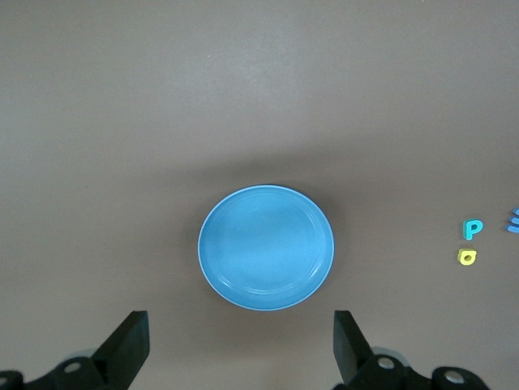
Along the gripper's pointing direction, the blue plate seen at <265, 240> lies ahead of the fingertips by 0.306m.
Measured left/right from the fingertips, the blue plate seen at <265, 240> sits 0.015m right.
